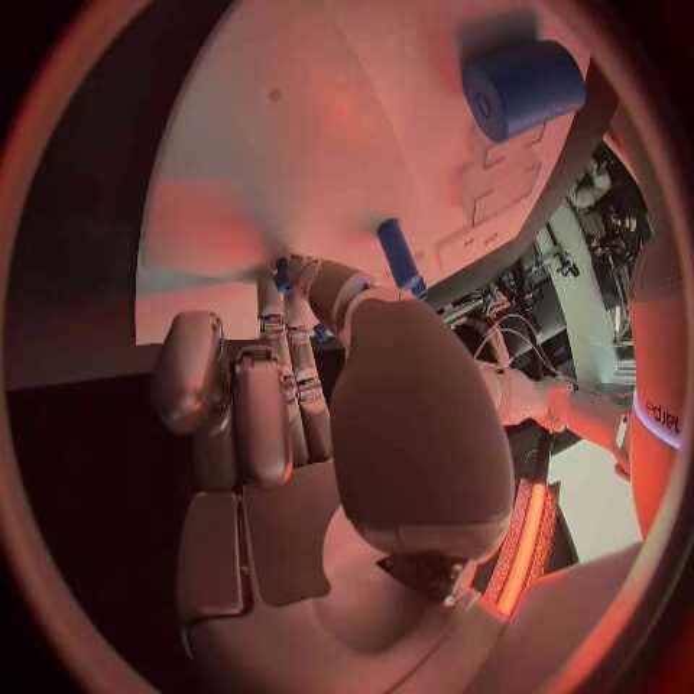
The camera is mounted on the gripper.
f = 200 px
Depth of the spot at pixel (263, 156) from the viewer? Answer: 6.4cm
I want to know how far the spot at pixel (347, 245) is from the spot at pixel (276, 187). Answer: 7.6cm
Check which of the spot at pixel (347, 245) and the spot at pixel (181, 255) is farther from the camera. Answer: the spot at pixel (347, 245)
What's the z-distance of the spot at pixel (447, 152) from the camera? Answer: 8.8cm
the spot at pixel (285, 247) vs the spot at pixel (435, 145), which is further away Answer: the spot at pixel (285, 247)
How far does the spot at pixel (435, 145) sit from the spot at pixel (285, 247)? Answer: 10.9cm
what depth is the spot at pixel (276, 187) at Answer: 8.0cm
